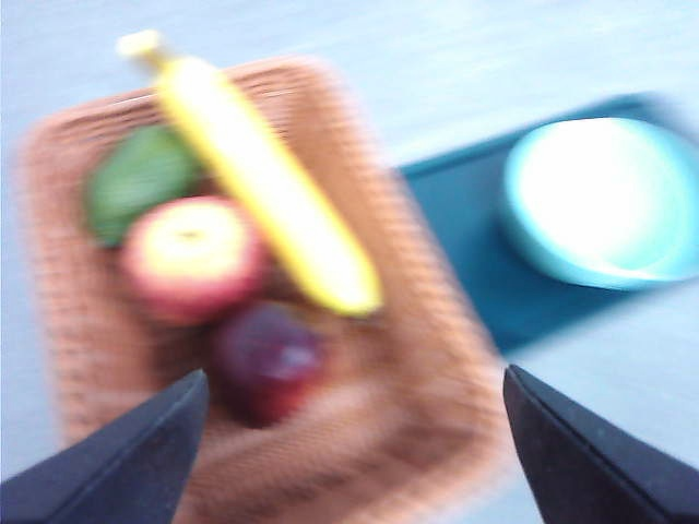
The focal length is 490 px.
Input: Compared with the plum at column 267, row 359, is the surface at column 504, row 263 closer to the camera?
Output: no
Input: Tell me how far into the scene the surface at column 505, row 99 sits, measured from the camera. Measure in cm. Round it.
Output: Close to 43 cm.
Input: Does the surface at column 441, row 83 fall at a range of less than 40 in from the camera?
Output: yes
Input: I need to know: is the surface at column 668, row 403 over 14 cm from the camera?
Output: yes
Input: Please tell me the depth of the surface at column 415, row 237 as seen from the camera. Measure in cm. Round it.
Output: It's about 29 cm away.
